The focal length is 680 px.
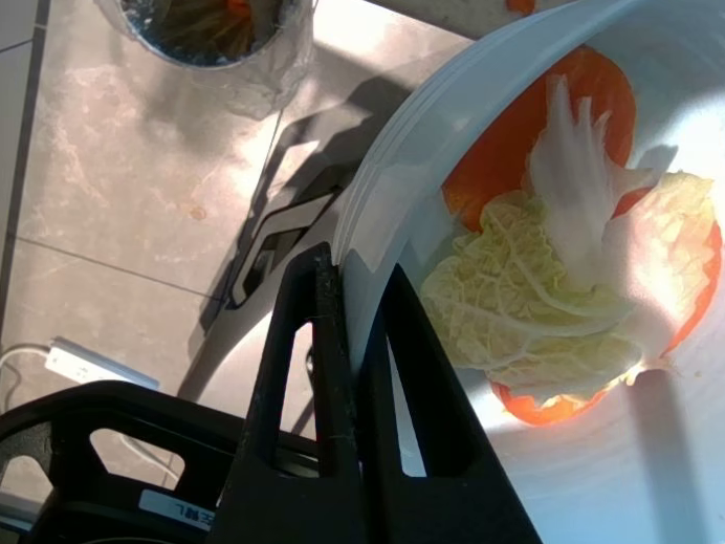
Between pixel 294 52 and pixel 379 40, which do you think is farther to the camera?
pixel 379 40

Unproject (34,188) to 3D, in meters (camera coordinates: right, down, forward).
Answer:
(-0.538, -0.139, 1.061)

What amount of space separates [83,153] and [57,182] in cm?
7.2

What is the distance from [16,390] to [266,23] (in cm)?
91.8

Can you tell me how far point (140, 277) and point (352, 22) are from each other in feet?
1.78

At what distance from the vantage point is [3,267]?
3.593 feet

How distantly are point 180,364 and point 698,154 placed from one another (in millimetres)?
1125

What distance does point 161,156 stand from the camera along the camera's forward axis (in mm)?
1046

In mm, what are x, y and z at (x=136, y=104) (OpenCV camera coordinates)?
(-343, -255, 1004)

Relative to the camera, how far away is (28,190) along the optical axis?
1.06 meters

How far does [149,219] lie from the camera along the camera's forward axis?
109.5 centimetres

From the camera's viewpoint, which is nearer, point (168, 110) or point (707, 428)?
point (707, 428)

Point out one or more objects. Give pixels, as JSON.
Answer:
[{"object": "tilted dish", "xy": [711, 262]}]

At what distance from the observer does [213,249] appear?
1.12m

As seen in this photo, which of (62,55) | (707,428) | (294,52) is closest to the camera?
(707,428)

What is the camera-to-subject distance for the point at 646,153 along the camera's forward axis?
208mm

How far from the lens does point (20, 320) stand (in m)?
1.17

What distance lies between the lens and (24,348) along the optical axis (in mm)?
1198
